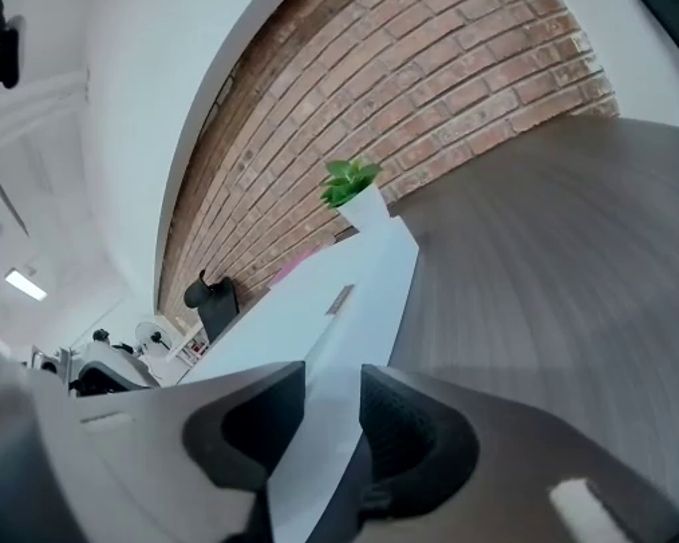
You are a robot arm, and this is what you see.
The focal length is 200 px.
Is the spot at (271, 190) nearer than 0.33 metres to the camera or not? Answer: Nope
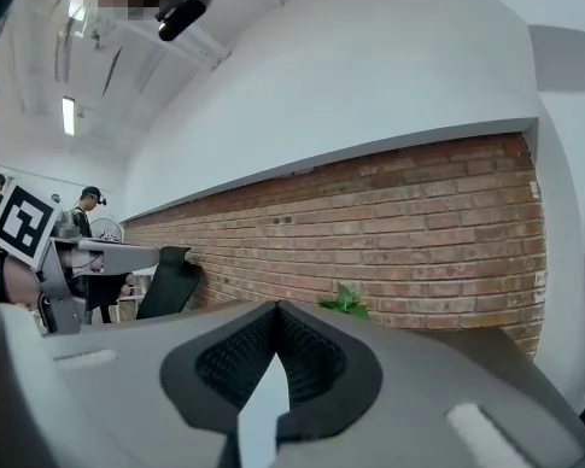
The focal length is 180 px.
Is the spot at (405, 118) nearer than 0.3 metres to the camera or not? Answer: Nope
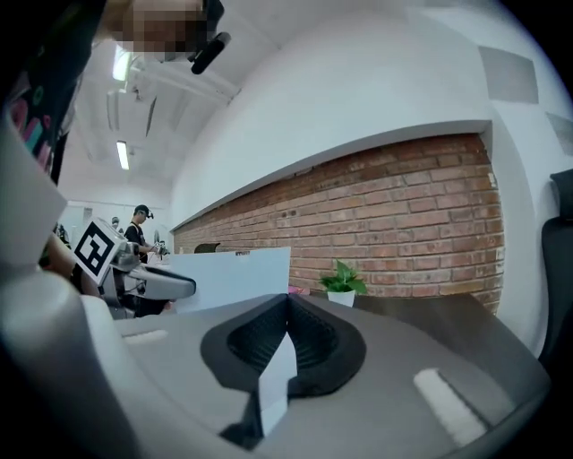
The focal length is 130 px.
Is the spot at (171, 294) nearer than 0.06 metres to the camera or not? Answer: Nope
